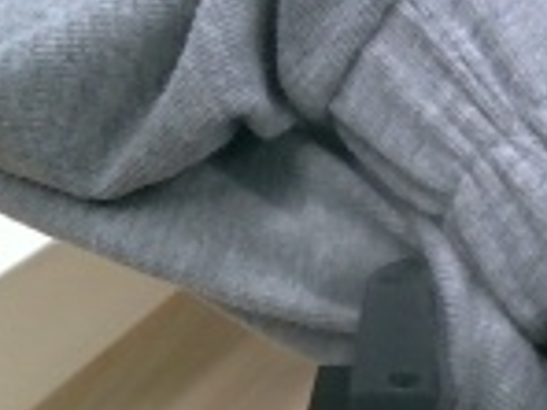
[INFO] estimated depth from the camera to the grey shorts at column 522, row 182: 9 cm
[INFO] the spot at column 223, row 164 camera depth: 12 cm
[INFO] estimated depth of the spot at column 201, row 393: 30 cm
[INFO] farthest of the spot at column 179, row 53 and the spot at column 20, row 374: the spot at column 20, row 374
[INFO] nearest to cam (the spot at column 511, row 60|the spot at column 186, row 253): the spot at column 511, row 60
